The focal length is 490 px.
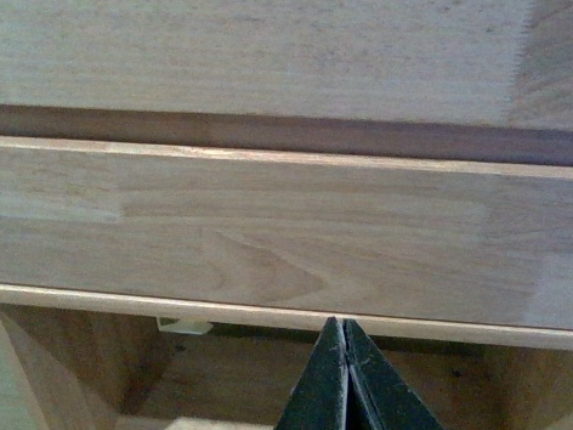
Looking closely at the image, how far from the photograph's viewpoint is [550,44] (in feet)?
0.777

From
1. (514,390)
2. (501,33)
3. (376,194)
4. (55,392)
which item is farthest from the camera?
(514,390)

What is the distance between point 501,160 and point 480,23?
85 mm

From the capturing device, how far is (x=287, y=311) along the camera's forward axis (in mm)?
355

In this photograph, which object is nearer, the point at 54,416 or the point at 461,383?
the point at 54,416

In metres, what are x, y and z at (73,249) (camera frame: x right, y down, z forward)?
(-0.153, 0.025, 0.349)

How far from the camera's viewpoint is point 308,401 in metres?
0.073

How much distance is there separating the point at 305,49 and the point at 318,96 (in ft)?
0.086

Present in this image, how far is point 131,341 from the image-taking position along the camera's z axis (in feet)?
2.107

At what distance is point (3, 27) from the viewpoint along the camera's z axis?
0.873ft

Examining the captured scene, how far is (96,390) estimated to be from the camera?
55.2cm

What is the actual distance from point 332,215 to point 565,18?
159mm

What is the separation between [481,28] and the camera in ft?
0.777

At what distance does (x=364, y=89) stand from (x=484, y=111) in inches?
2.58

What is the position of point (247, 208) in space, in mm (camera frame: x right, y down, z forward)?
(-25, -4, 312)

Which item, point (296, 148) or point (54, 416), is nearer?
point (296, 148)

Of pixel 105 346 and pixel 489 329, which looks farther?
pixel 105 346

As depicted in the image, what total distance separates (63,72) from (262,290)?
0.188 m

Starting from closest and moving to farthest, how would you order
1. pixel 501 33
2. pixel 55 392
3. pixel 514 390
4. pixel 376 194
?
pixel 501 33 → pixel 376 194 → pixel 55 392 → pixel 514 390

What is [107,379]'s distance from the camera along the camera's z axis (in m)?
0.578

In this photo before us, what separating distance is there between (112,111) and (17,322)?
9.06 inches

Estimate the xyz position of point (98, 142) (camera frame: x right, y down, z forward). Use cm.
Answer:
(-11.7, -4.5, 30.6)

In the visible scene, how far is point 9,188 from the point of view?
32.5 cm
